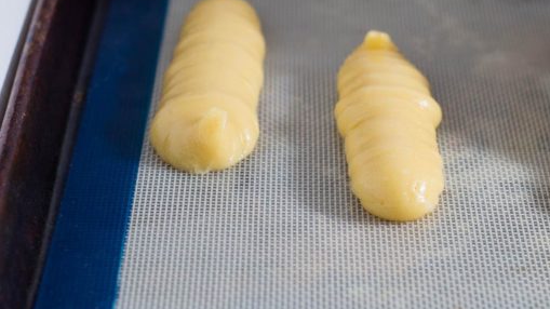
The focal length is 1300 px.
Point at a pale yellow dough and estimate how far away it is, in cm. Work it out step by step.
Position in the image: (388, 131)
Edges: (371, 31), (407, 219)
Size in pixels = sqrt((407 - 371)^2 + (219 - 31)^2) = 191 px
True size ≈ 7.1 cm
Depth = focal length * true size / size in pixels = 1300 * 7.1 / 191 = 48.3 cm
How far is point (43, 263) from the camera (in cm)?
45.5
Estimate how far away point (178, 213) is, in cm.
46.9
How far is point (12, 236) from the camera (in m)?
0.448
